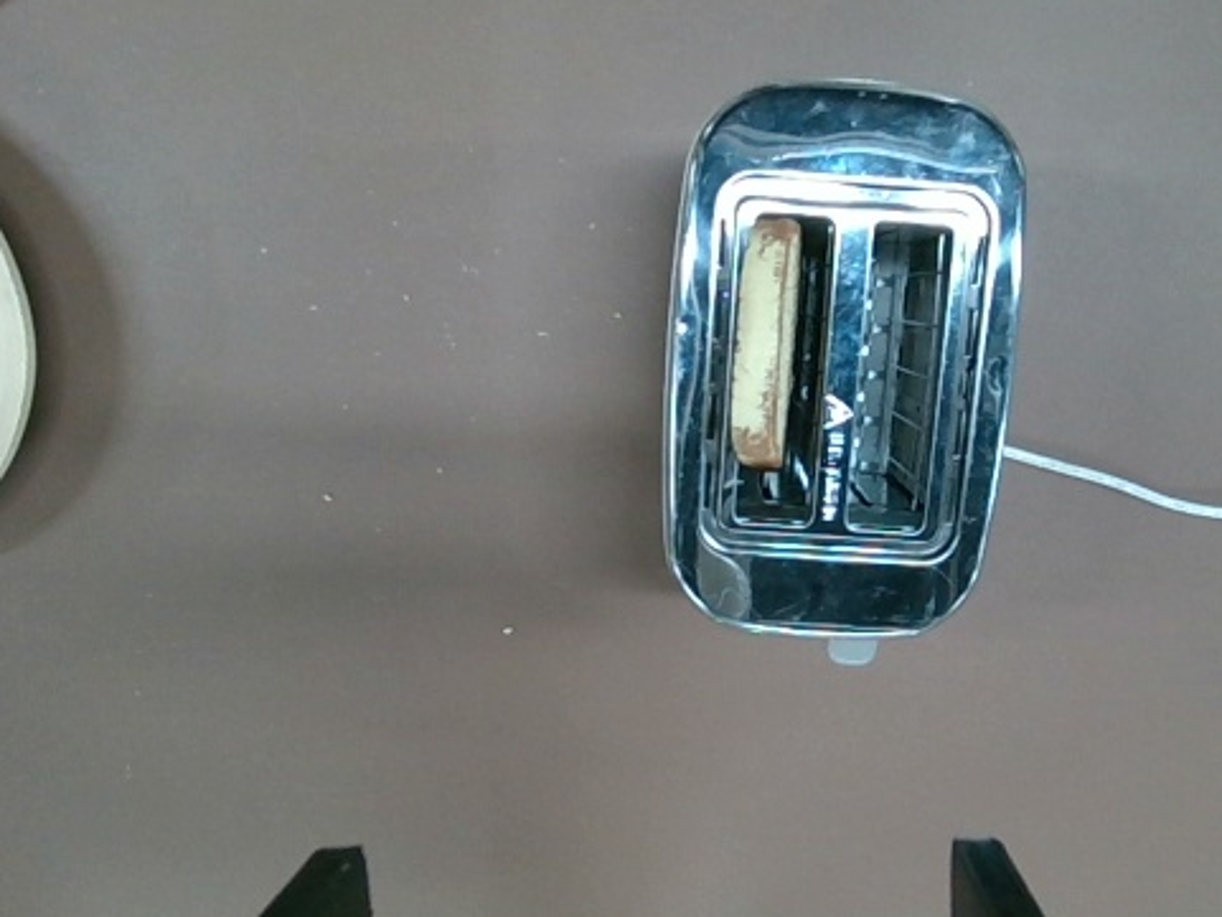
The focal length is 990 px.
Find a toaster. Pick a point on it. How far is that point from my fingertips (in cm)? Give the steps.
Where the fingertips would meet: pixel (663, 859), depth ≈ 16.4 cm
Toaster: pixel (849, 232), depth ≈ 41.6 cm
Forward = object depth − fingertip depth = 41.6 − 16.4 = 25.2 cm
Right of the fingertips ≈ 6.2 cm
Down from the fingertips ≈ -17.4 cm
Straight-line distance = √(forward² + right² + down²) = √(25.2² + 6.2² + (-17.4)²) = 31.2 cm
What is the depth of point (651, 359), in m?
0.606
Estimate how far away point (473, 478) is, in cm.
62.1
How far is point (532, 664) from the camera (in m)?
0.647
